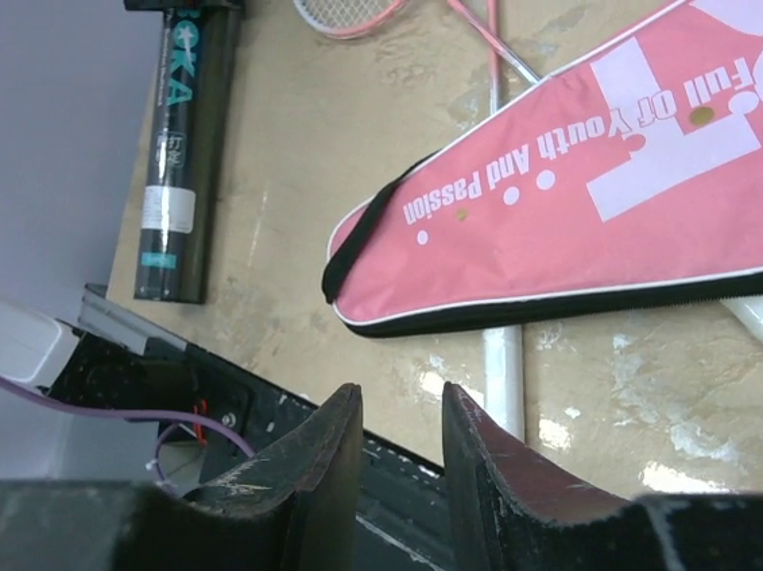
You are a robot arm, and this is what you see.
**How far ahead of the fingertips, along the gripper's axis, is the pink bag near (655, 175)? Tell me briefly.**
About 163 mm.

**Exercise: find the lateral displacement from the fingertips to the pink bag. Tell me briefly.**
Should be 136 mm to the right.

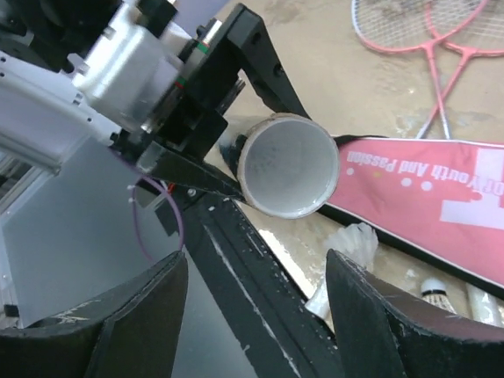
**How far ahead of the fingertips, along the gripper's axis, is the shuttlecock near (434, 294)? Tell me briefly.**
About 96 mm.

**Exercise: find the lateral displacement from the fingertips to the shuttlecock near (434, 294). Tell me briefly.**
Should be 199 mm to the right.

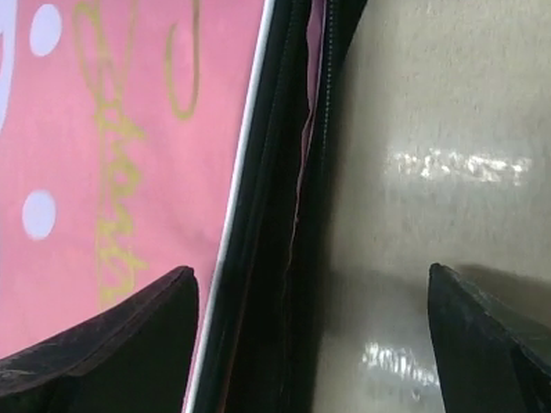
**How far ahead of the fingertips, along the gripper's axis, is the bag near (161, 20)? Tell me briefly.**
About 89 mm.

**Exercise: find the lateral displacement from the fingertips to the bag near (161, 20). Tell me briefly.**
Should be 52 mm to the left.

